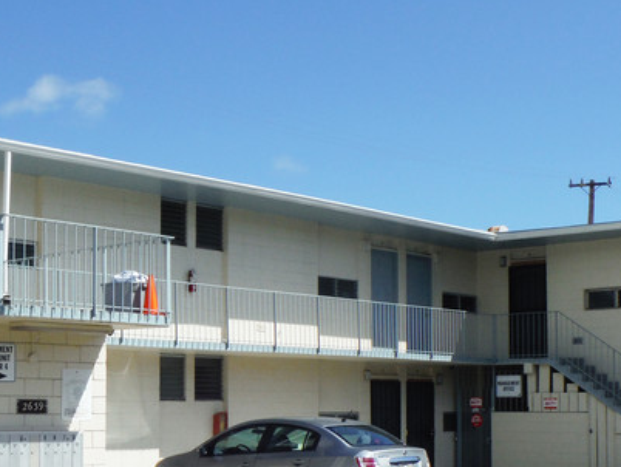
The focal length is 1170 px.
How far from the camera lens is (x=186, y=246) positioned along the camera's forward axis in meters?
21.1

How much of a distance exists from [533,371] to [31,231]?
12.8 m

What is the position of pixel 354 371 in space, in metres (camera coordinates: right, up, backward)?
(0.92, -2.91, -24.52)

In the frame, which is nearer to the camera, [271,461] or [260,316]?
[271,461]

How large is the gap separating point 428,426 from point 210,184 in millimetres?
9528

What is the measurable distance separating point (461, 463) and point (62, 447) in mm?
15019

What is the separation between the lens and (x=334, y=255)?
80.8 ft

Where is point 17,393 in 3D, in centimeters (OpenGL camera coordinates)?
(-345, -188, -1355)

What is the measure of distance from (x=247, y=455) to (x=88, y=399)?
319cm

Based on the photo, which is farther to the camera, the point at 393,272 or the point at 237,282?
the point at 393,272

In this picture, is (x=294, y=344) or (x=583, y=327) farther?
(x=583, y=327)

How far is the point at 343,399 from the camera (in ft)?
79.2

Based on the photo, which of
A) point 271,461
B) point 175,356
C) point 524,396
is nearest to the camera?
point 271,461

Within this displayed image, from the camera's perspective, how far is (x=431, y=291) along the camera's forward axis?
2718 centimetres

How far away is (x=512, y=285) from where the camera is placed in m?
28.4

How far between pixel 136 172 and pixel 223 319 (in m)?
3.90

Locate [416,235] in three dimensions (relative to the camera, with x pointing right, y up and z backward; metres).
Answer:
(2.33, -0.07, -26.09)

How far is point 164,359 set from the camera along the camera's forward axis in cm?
2032

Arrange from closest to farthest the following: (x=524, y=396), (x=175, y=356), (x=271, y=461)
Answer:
(x=271, y=461) → (x=175, y=356) → (x=524, y=396)

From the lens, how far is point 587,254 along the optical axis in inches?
1043

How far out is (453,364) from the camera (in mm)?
26123

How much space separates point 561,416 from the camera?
25.0 m

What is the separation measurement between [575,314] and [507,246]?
8.23 ft
